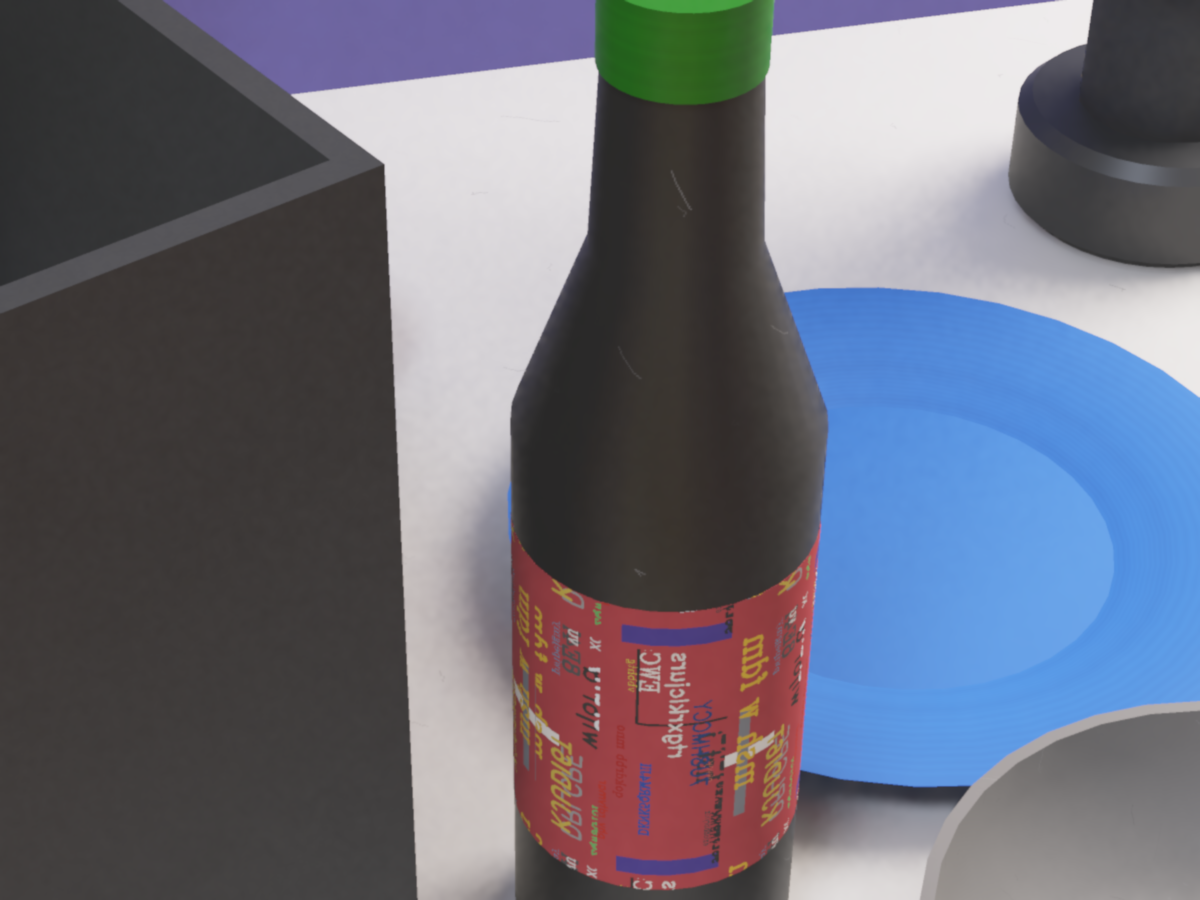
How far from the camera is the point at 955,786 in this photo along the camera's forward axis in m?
0.60

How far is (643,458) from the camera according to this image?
461 millimetres

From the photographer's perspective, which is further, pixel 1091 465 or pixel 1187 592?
pixel 1091 465

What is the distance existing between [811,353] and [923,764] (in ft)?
0.54

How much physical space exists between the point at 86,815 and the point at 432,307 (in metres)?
0.34

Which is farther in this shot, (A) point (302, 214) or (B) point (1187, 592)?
(B) point (1187, 592)

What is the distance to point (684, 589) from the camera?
475 millimetres

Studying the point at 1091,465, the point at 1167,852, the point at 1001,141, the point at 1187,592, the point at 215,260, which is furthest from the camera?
the point at 1001,141

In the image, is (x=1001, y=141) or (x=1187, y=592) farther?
(x=1001, y=141)

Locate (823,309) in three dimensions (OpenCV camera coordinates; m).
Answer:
(0.063, -0.040, 0.733)

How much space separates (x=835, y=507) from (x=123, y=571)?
0.989ft

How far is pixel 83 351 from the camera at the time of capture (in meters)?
0.38

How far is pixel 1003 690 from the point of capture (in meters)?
0.62

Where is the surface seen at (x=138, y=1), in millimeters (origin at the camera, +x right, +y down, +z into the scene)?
(-79, -77, 442)

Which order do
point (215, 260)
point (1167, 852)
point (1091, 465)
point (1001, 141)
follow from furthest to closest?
point (1001, 141) > point (1091, 465) > point (1167, 852) > point (215, 260)

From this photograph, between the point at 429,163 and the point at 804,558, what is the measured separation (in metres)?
0.36

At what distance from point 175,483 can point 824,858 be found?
23.1 centimetres

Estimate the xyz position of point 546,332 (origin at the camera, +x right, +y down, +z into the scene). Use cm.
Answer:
(-1.0, -2.2, 47.5)

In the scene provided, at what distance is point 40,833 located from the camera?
1.403ft

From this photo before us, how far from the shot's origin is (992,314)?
0.73 meters

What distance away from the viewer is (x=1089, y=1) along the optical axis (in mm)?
907

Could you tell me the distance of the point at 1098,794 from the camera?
22.63 inches

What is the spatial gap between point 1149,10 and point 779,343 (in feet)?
1.06
